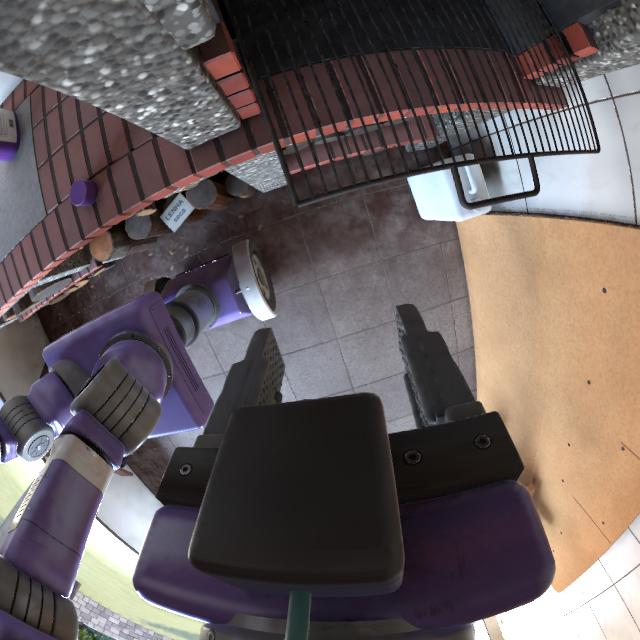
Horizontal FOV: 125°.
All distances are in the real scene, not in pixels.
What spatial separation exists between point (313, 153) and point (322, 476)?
1.165 feet

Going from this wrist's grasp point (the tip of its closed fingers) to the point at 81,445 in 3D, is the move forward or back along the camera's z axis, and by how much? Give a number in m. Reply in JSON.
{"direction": "forward", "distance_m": 0.076}

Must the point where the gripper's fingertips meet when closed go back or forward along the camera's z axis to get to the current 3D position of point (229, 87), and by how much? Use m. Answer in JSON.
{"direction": "forward", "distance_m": 0.141}

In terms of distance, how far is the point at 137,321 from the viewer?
46.7cm

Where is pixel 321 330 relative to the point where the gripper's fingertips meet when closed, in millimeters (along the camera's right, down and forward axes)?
(-1, 45, 1384)

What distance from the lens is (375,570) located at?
2.6 centimetres

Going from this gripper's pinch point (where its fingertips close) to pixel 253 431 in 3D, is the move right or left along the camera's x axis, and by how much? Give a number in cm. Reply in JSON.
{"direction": "left", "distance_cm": 2.2}

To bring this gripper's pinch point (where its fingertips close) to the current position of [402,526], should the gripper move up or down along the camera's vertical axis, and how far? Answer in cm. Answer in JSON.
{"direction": "down", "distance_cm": 3.1}

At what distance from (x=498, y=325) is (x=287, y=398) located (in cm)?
123.2

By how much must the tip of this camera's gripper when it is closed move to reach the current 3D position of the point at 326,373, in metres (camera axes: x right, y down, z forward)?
(0.027, 0.291, 1.472)

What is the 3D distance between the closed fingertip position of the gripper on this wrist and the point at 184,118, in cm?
38.7

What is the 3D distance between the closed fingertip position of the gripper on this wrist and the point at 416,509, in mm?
113

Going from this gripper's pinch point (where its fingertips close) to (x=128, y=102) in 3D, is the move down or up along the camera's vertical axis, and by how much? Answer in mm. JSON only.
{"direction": "up", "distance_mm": 248}

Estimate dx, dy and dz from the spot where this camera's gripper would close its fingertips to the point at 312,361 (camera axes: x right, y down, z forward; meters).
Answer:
(-0.050, 0.218, 1.443)

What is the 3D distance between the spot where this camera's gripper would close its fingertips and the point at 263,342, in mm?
40

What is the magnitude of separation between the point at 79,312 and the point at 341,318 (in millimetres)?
1655

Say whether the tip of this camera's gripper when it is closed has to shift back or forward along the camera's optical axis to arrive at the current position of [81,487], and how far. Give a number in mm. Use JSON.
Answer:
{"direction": "forward", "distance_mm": 43}

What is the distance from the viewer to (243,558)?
1.16 inches

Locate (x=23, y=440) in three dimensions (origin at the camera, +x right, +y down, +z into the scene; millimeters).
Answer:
(-574, 233, 323)

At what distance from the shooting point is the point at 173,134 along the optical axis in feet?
1.140
